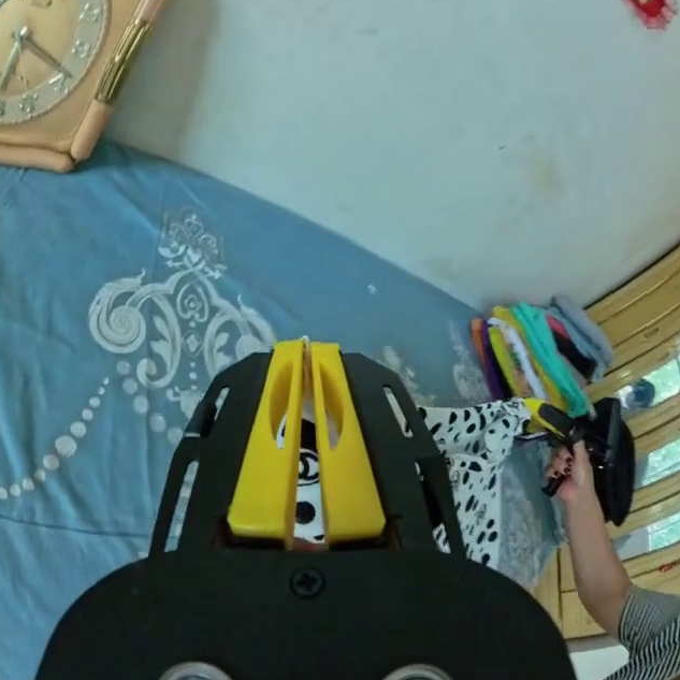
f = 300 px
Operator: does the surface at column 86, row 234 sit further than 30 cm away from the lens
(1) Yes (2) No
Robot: (1)
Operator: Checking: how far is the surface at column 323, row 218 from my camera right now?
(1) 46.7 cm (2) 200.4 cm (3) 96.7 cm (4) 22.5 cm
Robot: (3)
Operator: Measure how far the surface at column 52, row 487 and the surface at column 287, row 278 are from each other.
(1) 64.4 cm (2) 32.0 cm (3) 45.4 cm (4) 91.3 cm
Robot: (1)
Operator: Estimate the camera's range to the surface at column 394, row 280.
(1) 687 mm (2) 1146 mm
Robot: (2)
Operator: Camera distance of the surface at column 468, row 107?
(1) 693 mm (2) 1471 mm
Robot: (1)
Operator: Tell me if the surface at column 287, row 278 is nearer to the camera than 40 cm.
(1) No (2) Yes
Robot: (1)
